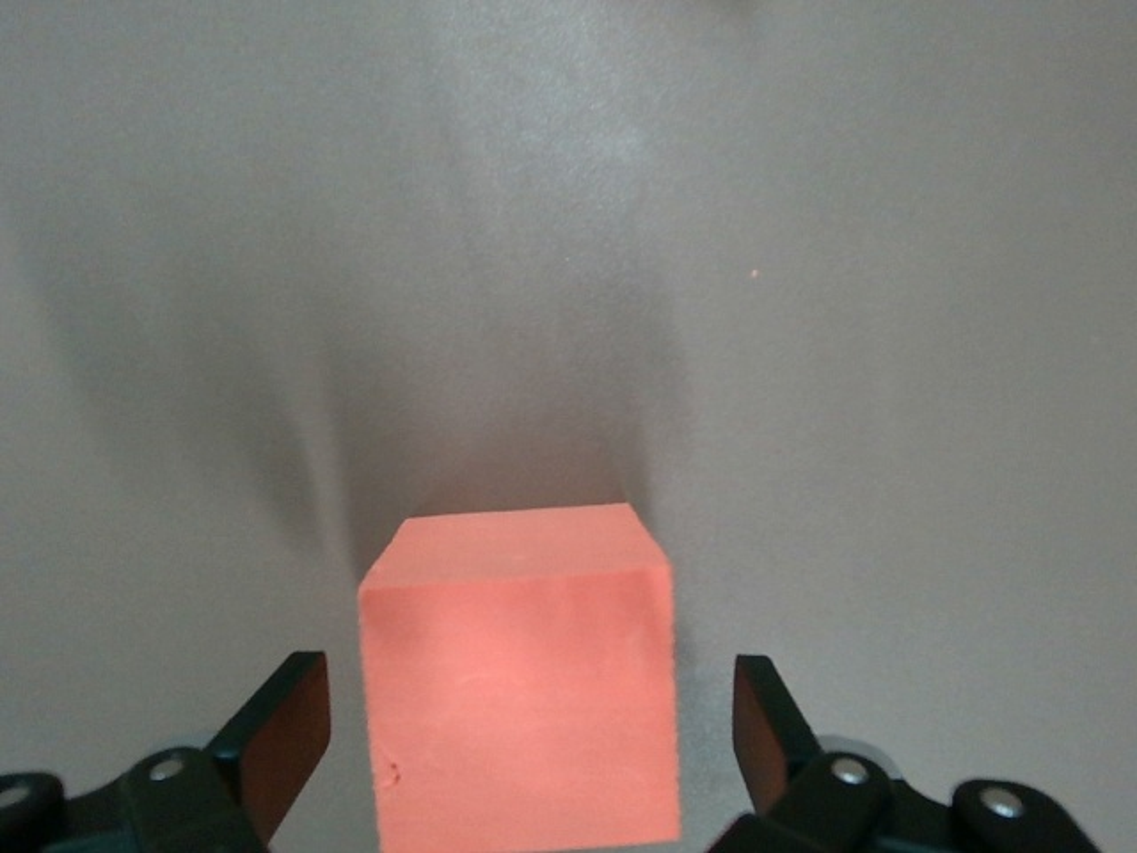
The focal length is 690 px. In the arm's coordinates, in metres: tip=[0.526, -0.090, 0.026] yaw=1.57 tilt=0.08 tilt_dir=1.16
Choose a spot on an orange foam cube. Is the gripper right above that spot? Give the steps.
Orange foam cube: pixel (519, 683)
Spot straight below the gripper: (530, 694)
Gap right in the picture ~ -0.002 m
Gap up in the picture ~ 0.017 m
Picture right, in the arm's axes = (cos(yaw), sin(yaw)) = (cos(1.57), sin(1.57)) = (0.001, 1.000)
Picture up, in the arm's axes = (-sin(yaw), cos(yaw)) = (-1.000, 0.001)
Move = gap right * picture right + gap up * picture up = -0.002 * (0.001, 1.000) + 0.017 * (-1.000, 0.001) = (-0.017, -0.002) m
Goal = tip + move = (0.526, -0.090) + (-0.017, -0.002) = (0.509, -0.092) m
Distance to move = sqrt((-0.017)**2 + (-0.002)**2) = 0.017 m
Lined up (within 0.02 m)? 0.017 < 0.02, so yes
